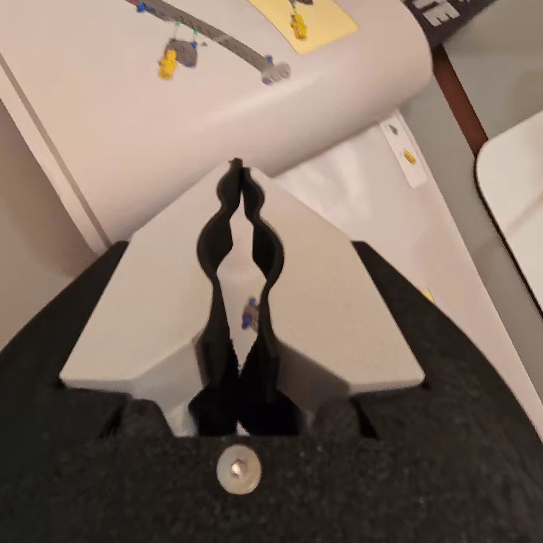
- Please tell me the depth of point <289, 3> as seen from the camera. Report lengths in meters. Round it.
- 0.15 meters
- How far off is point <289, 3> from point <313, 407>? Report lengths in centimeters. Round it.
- 16 centimeters
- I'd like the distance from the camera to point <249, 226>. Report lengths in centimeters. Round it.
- 19 centimeters
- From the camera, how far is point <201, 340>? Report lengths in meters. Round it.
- 0.07 meters
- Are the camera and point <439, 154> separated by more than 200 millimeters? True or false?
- True
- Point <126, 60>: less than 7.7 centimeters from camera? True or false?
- False
